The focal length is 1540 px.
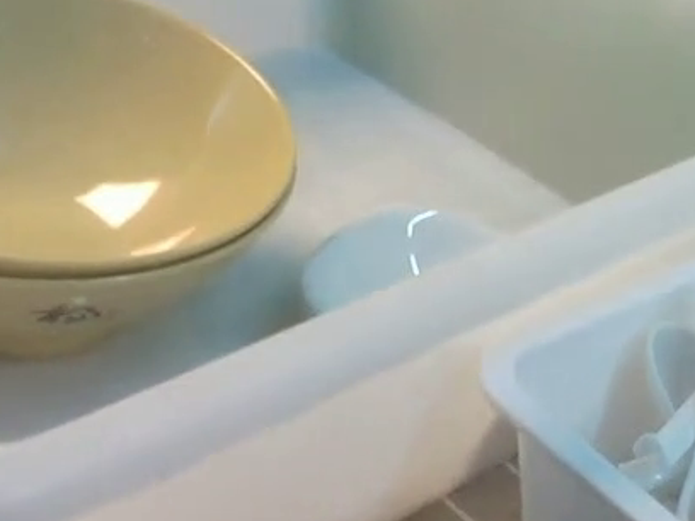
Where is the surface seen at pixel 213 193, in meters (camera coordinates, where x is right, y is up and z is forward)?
(-0.057, 0.029, 0.674)

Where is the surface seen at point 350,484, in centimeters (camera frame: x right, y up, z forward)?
(0.1, -8.1, 56.2)

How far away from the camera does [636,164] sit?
804 mm

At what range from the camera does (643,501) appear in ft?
1.70

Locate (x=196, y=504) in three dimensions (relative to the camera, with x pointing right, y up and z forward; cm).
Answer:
(-4.7, -7.7, 49.5)

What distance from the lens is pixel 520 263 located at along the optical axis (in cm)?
53.6

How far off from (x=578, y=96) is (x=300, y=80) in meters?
0.18

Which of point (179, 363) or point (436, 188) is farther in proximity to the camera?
point (436, 188)

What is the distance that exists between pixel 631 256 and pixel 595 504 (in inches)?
3.86

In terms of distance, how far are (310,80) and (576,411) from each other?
1.239 feet

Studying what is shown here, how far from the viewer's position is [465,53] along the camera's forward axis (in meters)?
0.88

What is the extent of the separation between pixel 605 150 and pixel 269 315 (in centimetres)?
21.9

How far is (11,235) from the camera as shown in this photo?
70.1 centimetres

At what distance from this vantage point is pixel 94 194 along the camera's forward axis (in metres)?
0.72

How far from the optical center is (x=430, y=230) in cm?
74.9

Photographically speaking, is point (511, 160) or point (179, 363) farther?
point (511, 160)

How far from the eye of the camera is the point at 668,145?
0.79 m

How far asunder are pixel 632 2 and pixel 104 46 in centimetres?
26.3

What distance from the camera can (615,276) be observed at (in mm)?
617

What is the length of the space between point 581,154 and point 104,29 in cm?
26.0
